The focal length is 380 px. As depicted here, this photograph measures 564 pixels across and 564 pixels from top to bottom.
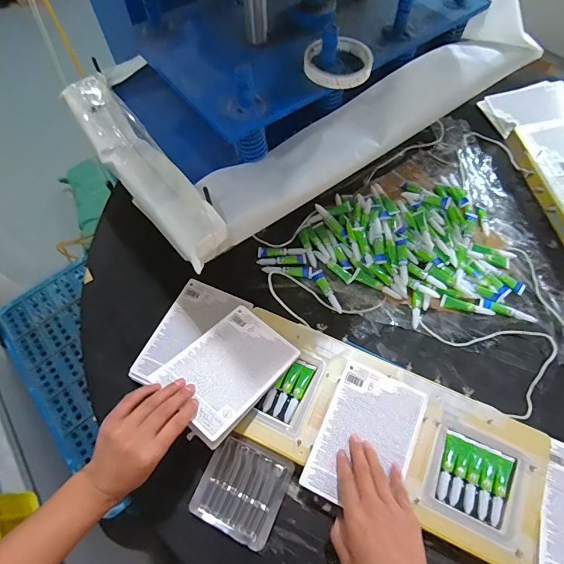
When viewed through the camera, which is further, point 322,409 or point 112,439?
point 322,409

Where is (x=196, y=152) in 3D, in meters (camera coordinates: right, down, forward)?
(-0.119, -0.182, 0.528)

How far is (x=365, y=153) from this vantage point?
550 mm

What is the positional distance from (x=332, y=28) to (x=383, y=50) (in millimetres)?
93

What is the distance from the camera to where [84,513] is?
1.234ft

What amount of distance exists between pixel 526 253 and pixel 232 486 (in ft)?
1.953

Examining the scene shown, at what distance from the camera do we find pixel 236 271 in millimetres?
630

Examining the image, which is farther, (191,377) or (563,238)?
(563,238)

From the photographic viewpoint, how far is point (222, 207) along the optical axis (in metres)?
0.485

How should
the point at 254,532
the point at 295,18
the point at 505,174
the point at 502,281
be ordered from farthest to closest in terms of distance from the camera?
the point at 505,174
the point at 502,281
the point at 295,18
the point at 254,532

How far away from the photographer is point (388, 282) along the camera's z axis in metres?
0.604

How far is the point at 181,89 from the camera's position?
49.6 cm

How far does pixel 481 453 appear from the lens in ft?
1.565

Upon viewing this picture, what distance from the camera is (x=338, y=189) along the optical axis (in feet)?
2.315

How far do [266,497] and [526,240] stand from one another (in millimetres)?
594

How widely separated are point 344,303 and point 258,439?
241mm

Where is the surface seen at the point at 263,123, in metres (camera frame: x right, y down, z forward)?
(-0.023, -0.202, 0.478)

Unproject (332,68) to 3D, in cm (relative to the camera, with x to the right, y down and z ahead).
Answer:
(6.8, -28.7, 50.5)

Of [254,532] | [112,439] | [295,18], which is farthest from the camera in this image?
[295,18]

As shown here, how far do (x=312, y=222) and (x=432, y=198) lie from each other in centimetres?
21.2

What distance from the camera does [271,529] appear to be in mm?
465

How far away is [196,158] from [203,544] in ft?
1.623
